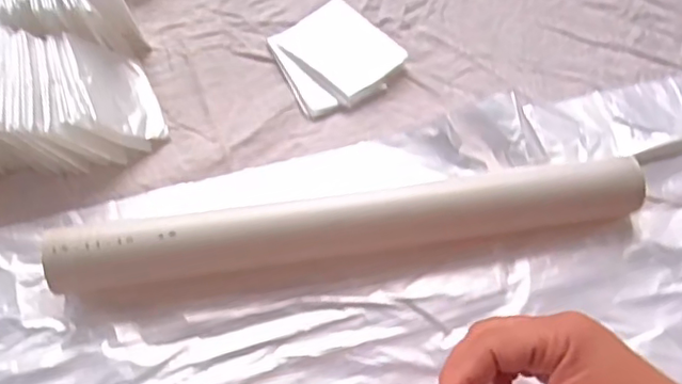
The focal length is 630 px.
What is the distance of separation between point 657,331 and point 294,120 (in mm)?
277

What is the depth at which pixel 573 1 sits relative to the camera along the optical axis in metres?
0.54

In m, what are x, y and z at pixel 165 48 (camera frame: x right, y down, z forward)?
(-0.139, -0.114, 0.506)

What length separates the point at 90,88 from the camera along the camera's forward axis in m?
0.43

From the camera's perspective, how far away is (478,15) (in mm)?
529

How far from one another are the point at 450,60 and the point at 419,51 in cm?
2.6

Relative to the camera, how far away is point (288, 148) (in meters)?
0.45

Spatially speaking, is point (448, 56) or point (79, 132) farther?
point (448, 56)

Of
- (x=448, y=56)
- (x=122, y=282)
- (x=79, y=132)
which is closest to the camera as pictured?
(x=122, y=282)

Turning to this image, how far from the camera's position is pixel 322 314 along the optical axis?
1.245 ft

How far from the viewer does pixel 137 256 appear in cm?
36.2

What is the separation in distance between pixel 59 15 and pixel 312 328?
0.931ft

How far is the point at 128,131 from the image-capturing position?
1.434 feet

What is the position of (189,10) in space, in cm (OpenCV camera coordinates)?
(-12.6, -15.2, 53.0)

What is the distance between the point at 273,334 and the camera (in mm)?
372

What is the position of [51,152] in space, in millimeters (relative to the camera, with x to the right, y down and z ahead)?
(-190, -26, 416)

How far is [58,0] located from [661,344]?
17.84 inches

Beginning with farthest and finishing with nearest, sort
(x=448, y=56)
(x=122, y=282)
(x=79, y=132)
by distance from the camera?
(x=448, y=56)
(x=79, y=132)
(x=122, y=282)

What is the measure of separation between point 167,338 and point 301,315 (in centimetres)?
7.9

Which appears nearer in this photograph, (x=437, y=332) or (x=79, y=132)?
(x=437, y=332)

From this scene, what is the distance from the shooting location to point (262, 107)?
473mm

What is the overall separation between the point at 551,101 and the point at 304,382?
0.893 feet
